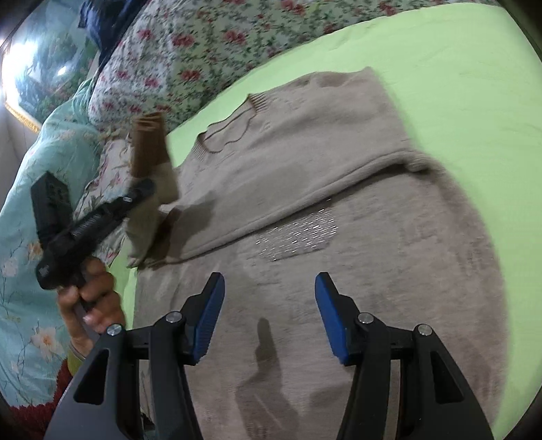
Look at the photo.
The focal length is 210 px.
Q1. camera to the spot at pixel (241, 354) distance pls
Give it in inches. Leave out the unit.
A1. 6.1

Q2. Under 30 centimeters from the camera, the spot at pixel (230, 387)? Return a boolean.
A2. True

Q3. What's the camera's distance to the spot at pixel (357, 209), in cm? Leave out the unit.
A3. 15.6

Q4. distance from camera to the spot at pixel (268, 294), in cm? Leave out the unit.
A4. 17.2

